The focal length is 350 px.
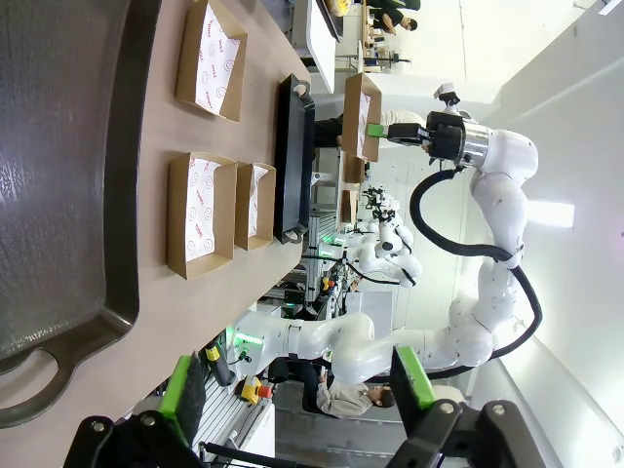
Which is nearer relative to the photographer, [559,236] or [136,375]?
[136,375]

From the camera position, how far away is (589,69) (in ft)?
6.02

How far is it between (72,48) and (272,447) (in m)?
1.44

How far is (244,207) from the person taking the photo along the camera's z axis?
1.836 feet

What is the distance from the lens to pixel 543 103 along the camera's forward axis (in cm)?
263.4

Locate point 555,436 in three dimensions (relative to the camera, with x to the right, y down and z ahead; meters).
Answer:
(2.008, 1.571, 2.017)

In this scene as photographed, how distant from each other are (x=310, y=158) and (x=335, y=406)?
2332 millimetres

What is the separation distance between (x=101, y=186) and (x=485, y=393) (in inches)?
178.09

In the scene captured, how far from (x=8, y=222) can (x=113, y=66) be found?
16.7 centimetres

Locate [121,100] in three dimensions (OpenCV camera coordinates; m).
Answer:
(-0.164, -0.125, 0.268)

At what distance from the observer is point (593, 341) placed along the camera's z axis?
1844mm

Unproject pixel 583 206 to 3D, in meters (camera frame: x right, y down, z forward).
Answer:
(2.134, -0.269, 2.115)

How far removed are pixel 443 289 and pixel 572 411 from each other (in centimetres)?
251.2

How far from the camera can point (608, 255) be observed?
178.5 centimetres

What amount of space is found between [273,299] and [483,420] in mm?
2763

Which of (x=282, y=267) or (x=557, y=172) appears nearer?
(x=282, y=267)

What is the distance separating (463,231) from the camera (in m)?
4.53

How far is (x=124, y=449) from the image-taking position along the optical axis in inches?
3.17

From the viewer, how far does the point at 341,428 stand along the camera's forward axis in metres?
3.76

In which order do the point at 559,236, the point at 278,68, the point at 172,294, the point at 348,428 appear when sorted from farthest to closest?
the point at 348,428, the point at 559,236, the point at 278,68, the point at 172,294

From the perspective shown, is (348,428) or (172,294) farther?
(348,428)

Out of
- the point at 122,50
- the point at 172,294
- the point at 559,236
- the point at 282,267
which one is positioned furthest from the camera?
the point at 559,236

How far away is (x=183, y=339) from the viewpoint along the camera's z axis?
17.54 inches
